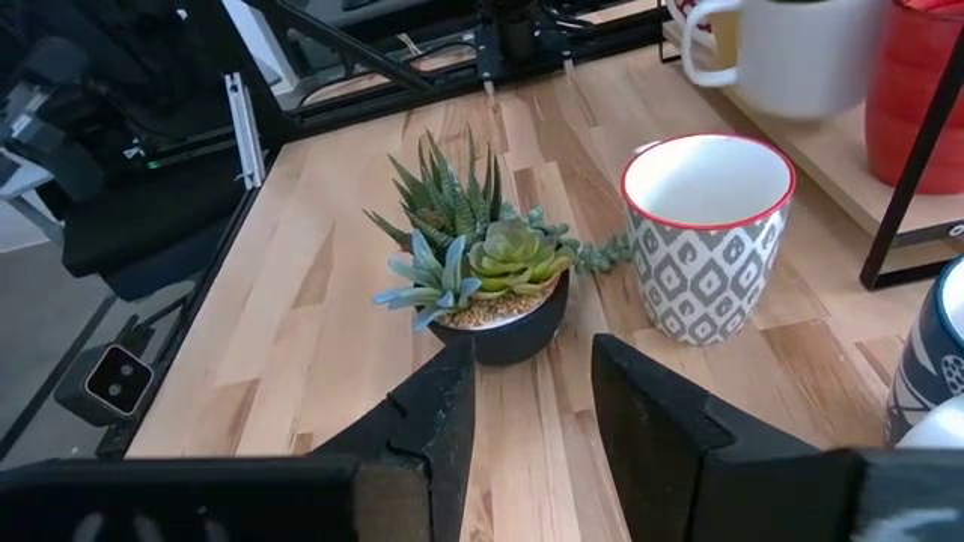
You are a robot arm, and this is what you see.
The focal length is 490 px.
**Question:** Spatially speaking, is the spiky plant at (449, 210) on the right-hand side of the gripper?
**Answer:** no

**Question:** For a robot that picked up the spiky plant at (449, 210), which way would it carry it to reach the white mug at (808, 39), left or right in the frame?
**Answer:** right

**Question:** Compared to the white mug at (808, 39), is the dark pot at (514, 341) more to the left or to the right in this photo?
**Answer:** left

**Question:** When the dark pot at (514, 341) is moved to the white mug at (808, 39), is the motion up or down in the image?
**Answer:** up

**Question:** As seen in the frame, should the white mug at (808, 39) be carried up or down to reach the spiky plant at (449, 210)?
**Answer:** down

